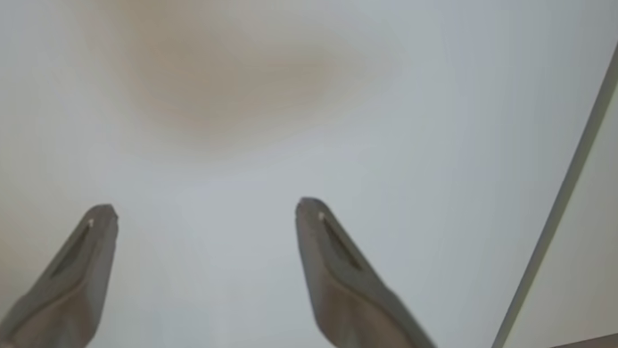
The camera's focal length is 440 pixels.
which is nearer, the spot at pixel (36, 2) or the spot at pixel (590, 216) The spot at pixel (36, 2) is closer.
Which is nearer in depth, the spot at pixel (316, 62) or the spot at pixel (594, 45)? It's the spot at pixel (316, 62).
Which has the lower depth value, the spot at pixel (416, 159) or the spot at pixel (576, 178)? The spot at pixel (416, 159) is closer to the camera.
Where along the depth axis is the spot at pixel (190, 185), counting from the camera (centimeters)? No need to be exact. Roughly 25 centimeters.
